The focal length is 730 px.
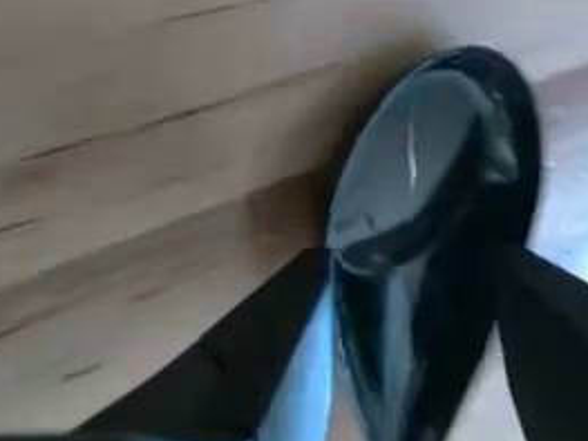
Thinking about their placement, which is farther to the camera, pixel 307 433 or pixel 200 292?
pixel 200 292

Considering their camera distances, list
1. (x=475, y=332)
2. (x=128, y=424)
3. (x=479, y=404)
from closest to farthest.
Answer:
(x=128, y=424) < (x=475, y=332) < (x=479, y=404)

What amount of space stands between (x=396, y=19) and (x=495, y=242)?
0.144 feet

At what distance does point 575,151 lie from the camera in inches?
6.13

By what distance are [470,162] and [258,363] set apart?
65 millimetres

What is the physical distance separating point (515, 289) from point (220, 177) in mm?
47

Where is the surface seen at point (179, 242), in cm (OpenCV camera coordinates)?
(-1.7, 0.3, 11.5)

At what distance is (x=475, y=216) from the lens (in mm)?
125

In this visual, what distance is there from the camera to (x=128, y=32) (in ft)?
0.304

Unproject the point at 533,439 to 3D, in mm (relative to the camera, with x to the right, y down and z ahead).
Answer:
(30, 27, 90)

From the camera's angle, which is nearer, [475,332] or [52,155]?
[52,155]

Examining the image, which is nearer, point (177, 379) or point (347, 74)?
point (177, 379)

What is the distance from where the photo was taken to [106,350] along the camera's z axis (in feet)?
0.394

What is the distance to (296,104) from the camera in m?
0.111

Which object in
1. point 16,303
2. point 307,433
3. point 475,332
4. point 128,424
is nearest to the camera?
point 128,424

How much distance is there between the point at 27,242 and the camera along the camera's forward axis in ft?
0.337

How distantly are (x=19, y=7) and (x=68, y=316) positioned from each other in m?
0.048

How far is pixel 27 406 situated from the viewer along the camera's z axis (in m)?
0.119

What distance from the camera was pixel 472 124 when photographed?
4.70 inches

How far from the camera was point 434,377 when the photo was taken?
0.129 m

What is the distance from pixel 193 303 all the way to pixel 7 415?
32 millimetres

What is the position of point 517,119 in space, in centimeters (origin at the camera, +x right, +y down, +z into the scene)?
(3.9, -1.8, 12.2)

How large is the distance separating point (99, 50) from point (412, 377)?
0.075 metres
